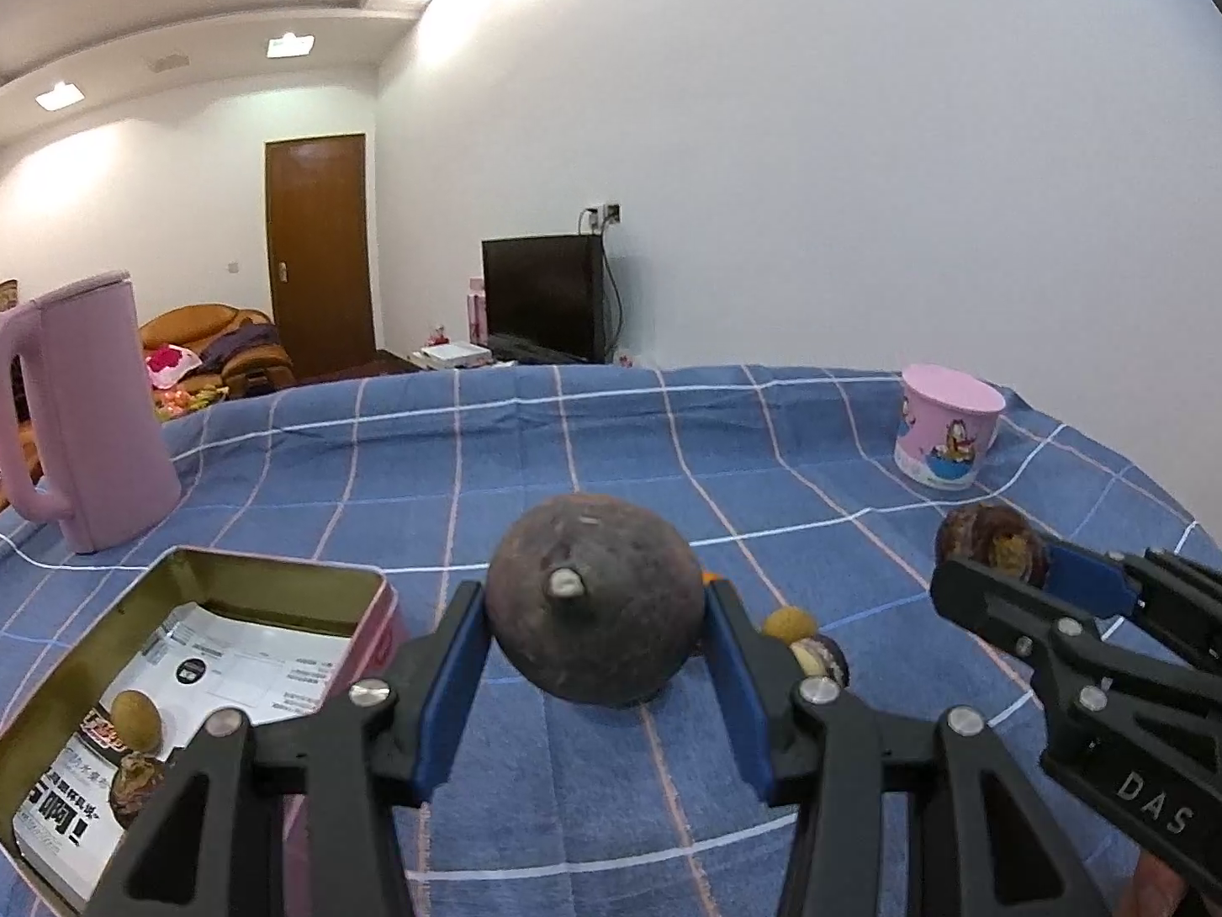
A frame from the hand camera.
Question: Because of the dark fruit at [820, 658], which side of the frame is the risky lane, left or right?
Answer: right

Question: Coming at the round dark mangosteen from the same side as the dark fruit at [820, 658]: is that the right or left in the camera image?
Answer: right

Question: In this frame rotated by 180 degrees, is the round dark mangosteen to the left or right of the small yellow fruit at [788, 624]?
Answer: right

Question: In the picture, is moving to the open metal tin at [273, 574] from the centre a move towards or away from the left edge?
Answer: towards

